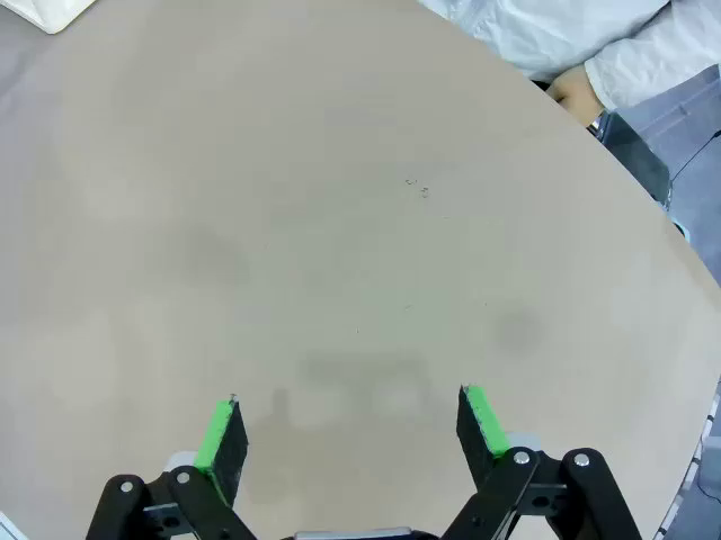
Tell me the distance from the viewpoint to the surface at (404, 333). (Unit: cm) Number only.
27.1
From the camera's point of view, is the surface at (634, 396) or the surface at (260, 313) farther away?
surface at (634, 396)
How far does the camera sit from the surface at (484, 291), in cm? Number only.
28.7
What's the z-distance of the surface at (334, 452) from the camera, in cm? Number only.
24.8
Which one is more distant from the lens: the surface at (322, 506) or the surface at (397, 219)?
surface at (397, 219)
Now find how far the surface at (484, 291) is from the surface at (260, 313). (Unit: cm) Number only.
15.8
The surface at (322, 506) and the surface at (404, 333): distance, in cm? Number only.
13.1
